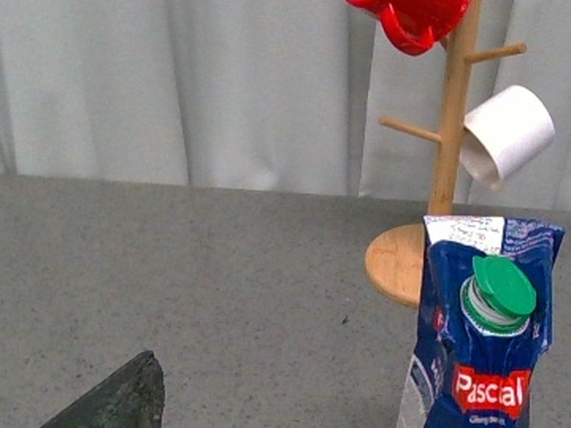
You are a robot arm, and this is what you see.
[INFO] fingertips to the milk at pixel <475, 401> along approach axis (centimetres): 12
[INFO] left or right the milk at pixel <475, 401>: right
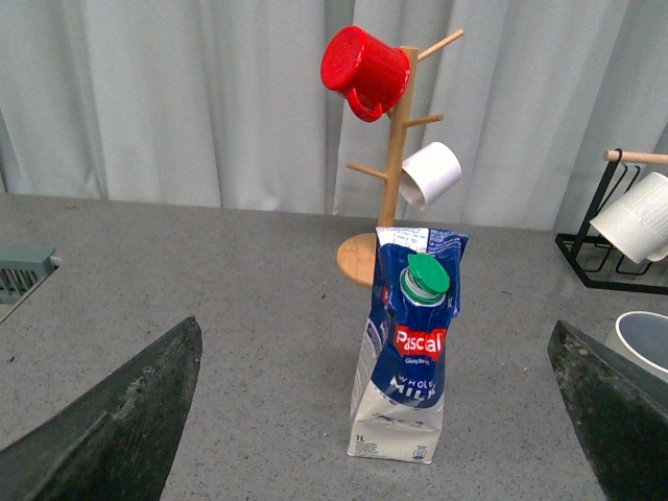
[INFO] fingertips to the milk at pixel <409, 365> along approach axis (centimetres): 12
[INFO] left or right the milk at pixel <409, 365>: right
